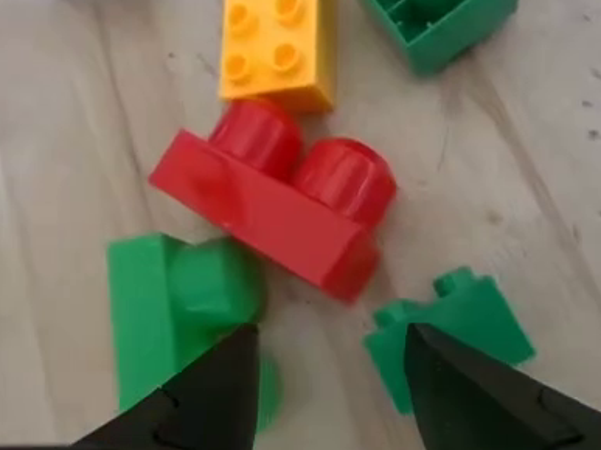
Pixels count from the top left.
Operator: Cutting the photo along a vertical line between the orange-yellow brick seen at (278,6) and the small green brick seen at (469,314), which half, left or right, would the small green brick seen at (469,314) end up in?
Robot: right
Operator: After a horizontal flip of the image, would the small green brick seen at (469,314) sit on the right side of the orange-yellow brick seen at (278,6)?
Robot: no
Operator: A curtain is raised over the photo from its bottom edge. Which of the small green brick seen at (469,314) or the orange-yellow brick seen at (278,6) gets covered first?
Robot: the small green brick
